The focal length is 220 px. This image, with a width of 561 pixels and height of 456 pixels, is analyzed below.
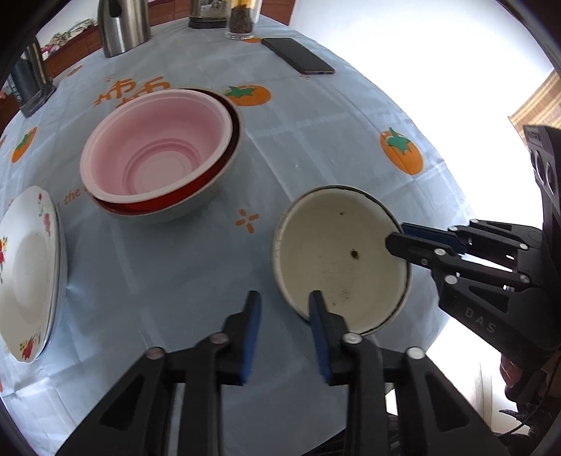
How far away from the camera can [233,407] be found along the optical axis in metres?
0.132

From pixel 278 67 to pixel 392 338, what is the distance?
40.5 centimetres

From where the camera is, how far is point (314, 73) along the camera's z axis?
0.912 ft

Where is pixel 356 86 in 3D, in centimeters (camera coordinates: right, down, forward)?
(13.1, -27.7, 29.4)

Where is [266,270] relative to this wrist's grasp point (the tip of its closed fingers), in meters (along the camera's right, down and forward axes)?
(-0.013, -0.012, 0.041)

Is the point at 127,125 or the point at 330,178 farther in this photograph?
the point at 330,178

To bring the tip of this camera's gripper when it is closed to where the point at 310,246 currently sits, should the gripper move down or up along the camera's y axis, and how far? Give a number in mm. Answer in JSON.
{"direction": "up", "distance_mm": 31}

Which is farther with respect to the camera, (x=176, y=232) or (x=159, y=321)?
(x=176, y=232)

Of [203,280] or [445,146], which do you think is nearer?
[203,280]

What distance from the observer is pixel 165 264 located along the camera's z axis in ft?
0.510

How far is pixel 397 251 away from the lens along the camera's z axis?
0.479ft

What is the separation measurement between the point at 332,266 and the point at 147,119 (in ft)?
0.686

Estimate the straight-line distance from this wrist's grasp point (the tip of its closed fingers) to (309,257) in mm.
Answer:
50

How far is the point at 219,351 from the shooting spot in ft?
0.230

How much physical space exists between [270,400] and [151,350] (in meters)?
0.121

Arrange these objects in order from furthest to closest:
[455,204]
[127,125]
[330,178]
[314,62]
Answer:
[314,62], [455,204], [330,178], [127,125]

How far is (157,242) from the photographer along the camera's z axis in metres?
0.159

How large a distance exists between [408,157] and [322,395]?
31.4cm

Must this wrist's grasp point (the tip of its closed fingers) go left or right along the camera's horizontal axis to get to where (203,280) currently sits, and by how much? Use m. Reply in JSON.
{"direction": "left", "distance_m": 0.061}

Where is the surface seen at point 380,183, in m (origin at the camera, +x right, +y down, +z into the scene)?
(0.114, -0.068, 0.227)

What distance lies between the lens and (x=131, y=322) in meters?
0.135

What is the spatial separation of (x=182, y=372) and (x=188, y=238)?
12.0cm

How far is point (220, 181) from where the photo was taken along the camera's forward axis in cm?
12.8

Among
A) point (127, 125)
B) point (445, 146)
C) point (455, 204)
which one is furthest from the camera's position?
point (445, 146)

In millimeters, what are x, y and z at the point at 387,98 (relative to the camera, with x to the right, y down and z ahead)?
(198, -270, 305)

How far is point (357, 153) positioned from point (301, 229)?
0.143m

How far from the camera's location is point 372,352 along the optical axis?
0.220 ft
